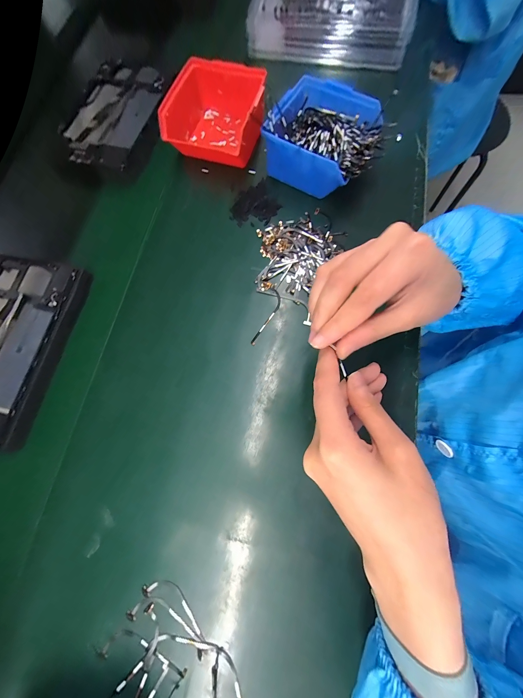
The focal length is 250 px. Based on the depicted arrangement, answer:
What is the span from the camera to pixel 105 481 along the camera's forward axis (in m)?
0.291

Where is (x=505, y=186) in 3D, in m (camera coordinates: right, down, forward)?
(0.923, -0.612, 0.945)

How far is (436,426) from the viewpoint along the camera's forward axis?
11.24 inches

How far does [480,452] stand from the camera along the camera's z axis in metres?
0.225

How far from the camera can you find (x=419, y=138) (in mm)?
406

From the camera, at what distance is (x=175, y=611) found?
0.245m

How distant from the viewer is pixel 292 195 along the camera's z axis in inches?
15.14

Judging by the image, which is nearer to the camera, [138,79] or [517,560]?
[517,560]

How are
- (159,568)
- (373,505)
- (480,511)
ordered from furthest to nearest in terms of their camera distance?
(159,568) > (480,511) > (373,505)

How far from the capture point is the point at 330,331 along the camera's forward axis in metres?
0.158

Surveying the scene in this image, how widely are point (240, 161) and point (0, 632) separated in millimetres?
634

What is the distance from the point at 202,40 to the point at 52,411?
3.122 feet

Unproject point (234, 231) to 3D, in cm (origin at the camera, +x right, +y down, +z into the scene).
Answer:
(-4.0, -17.4, 37.1)

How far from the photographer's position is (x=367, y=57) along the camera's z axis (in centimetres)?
44.2

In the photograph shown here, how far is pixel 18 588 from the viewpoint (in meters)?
0.251

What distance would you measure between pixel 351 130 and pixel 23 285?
497mm

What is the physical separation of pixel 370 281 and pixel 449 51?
839mm

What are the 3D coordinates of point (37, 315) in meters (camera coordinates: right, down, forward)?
(-0.294, -0.043, 0.326)

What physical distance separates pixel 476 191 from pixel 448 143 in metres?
0.339

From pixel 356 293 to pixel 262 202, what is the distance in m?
0.294

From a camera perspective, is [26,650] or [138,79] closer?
[26,650]

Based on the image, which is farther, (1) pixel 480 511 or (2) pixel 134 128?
(2) pixel 134 128

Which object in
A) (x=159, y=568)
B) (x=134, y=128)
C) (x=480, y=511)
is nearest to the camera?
(x=480, y=511)
